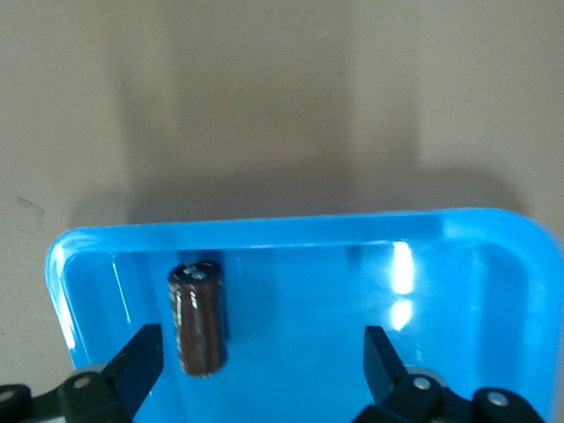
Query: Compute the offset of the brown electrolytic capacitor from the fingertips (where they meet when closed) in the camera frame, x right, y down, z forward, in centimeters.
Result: (-3.6, -0.7, 2.0)
